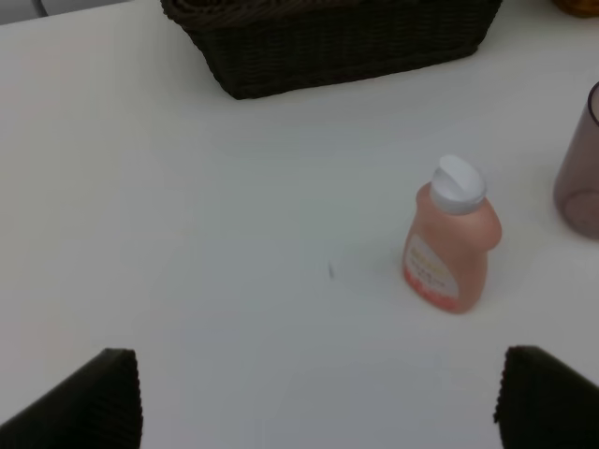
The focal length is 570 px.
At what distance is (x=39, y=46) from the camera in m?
0.546

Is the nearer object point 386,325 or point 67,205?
point 386,325

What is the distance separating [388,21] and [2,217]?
0.332m

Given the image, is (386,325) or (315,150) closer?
(386,325)

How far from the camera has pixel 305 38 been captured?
0.446m

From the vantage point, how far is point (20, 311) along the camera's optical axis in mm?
382

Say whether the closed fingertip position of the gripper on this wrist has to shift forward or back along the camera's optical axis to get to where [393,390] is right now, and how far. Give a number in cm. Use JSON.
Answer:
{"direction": "forward", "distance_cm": 22.0}

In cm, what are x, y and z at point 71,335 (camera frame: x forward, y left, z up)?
(37.2, 15.2, -7.0)

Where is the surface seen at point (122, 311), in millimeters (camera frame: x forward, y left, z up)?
(381, 122, -56)

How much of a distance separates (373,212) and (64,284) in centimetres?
22.4

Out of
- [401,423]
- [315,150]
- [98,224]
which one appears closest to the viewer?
[401,423]

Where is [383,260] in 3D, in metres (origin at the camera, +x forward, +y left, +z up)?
(0.397, -0.054, -0.023)

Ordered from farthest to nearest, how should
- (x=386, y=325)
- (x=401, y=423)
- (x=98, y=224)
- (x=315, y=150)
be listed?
(x=315, y=150) > (x=98, y=224) > (x=386, y=325) > (x=401, y=423)

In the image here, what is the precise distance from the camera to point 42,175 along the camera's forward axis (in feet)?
1.480

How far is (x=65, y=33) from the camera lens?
55.6cm

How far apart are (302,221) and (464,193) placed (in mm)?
153

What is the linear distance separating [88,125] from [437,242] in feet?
1.041

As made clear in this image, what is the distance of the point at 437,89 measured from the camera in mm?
496

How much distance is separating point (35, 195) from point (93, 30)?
0.667 ft

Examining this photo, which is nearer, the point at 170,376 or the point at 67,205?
the point at 170,376

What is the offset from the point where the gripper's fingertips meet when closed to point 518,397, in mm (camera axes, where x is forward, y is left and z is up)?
(-11, -38, -3)

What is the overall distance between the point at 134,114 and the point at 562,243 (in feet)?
1.162

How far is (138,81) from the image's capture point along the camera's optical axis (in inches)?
20.14

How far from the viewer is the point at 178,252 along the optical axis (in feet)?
1.334

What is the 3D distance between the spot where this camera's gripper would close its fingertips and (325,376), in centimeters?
23.5

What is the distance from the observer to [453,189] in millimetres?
292

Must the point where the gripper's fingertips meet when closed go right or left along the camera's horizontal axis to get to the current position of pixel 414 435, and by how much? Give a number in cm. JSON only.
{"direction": "right", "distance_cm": 5.9}
